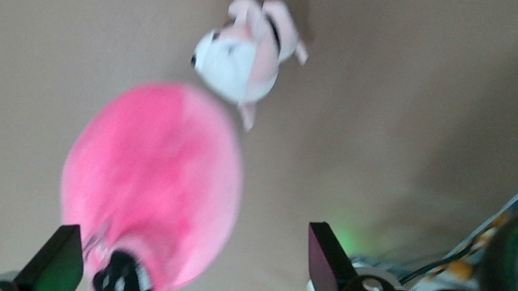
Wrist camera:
the pale pink-and-white puppy plush located at (236,58) relative to gripper ... Right: 0.033 meters, then up: 0.061 meters, then forward: 0.319 meters
